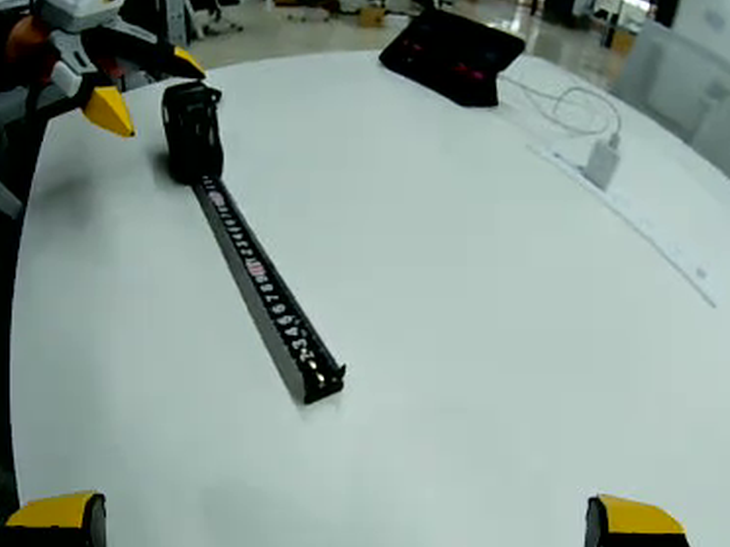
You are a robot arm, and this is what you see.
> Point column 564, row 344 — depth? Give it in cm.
about 26.9 centimeters
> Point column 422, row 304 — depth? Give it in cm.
about 28.0 centimeters
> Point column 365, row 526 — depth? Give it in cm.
about 17.5 centimeters
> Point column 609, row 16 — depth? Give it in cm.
about 405.2 centimeters
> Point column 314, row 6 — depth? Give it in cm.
about 397.1 centimeters
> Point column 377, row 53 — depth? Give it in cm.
about 71.3 centimeters
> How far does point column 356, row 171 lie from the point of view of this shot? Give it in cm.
about 39.2 centimeters
